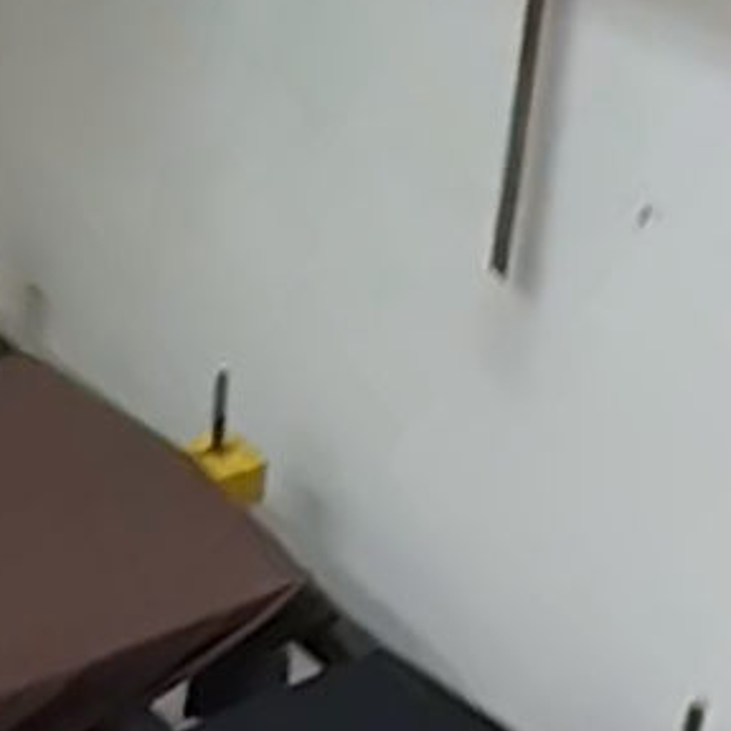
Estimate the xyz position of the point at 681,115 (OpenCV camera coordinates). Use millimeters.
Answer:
(224, -178, 1230)

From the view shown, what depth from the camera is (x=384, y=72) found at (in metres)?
1.678

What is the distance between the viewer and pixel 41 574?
138.5 centimetres

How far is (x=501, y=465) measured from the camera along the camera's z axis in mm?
1484

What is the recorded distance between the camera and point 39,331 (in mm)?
1882

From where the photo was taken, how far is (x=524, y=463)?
1472 mm

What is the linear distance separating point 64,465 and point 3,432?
6.8 centimetres

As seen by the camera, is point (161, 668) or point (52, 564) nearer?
point (161, 668)

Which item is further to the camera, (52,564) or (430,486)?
(430,486)

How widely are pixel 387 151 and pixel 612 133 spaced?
515 millimetres

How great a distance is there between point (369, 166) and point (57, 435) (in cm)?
53.4

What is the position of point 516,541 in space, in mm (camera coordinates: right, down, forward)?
(129, 152, 1504)

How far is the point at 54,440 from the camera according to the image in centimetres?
134.3

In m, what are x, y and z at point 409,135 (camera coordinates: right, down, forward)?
(0.045, -0.231, 1.712)

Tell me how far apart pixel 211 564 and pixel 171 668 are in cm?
30.3

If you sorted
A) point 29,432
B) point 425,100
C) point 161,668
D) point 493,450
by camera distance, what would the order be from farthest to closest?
point 425,100 → point 493,450 → point 29,432 → point 161,668

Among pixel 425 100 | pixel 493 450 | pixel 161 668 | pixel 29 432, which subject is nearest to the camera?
pixel 161 668

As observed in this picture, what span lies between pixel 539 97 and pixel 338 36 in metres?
0.481

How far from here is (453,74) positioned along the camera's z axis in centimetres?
166.9

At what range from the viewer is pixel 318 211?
1772mm

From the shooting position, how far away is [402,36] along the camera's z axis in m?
1.647
